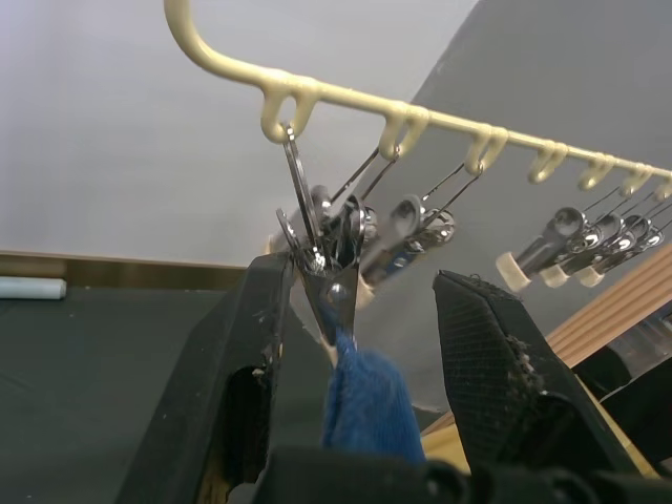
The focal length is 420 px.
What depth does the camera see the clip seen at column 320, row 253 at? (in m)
~0.113 metres.

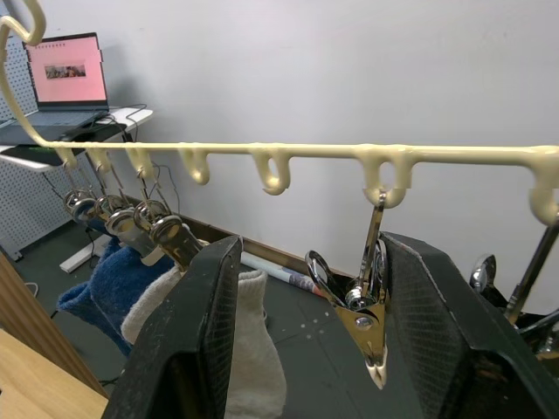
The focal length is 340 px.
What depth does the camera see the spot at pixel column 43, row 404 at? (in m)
~0.310 metres.

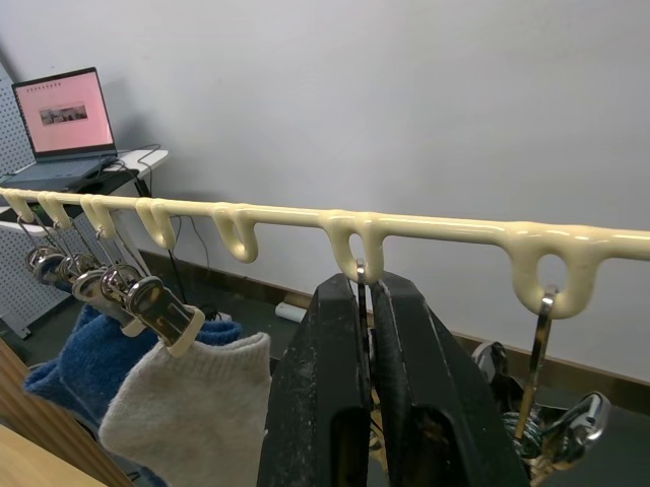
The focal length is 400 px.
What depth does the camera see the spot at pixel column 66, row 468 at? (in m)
~0.328 metres.

